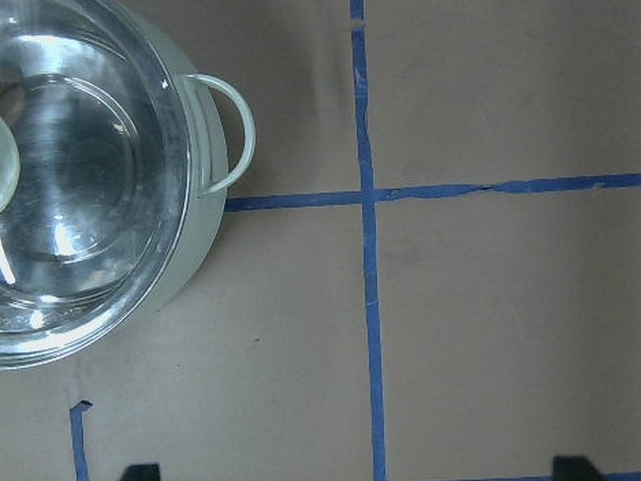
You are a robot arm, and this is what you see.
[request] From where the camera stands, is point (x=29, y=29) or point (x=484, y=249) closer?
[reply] point (x=29, y=29)
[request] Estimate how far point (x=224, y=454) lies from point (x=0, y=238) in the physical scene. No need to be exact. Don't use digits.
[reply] twenty-four centimetres
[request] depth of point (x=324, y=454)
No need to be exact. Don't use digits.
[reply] fifty-two centimetres
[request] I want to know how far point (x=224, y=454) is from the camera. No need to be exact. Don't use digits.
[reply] fifty-two centimetres
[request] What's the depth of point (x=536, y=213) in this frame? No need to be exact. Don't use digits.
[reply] fifty centimetres
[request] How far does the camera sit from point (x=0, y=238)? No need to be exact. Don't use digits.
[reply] forty-four centimetres
